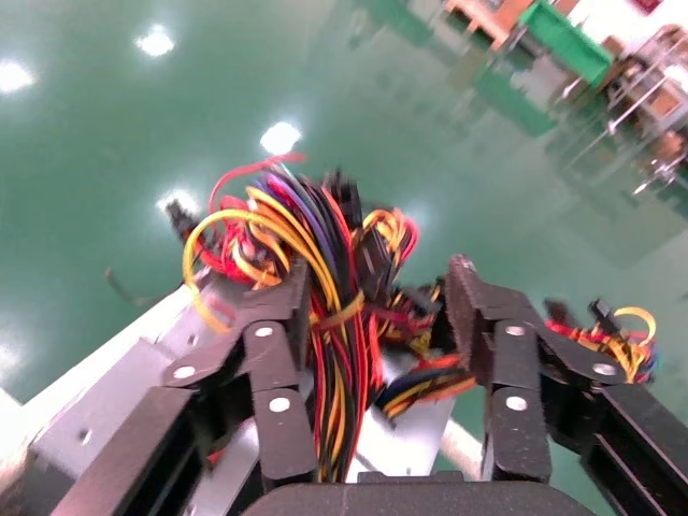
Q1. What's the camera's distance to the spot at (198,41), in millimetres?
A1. 2229 millimetres.

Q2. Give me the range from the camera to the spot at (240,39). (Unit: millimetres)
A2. 2458 millimetres.

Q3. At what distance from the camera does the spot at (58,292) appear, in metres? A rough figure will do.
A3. 1.21 metres.

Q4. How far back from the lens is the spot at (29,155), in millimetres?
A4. 1396 millimetres.

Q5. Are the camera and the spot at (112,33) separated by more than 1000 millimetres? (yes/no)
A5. Yes.

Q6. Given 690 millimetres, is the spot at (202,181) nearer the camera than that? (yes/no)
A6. No.

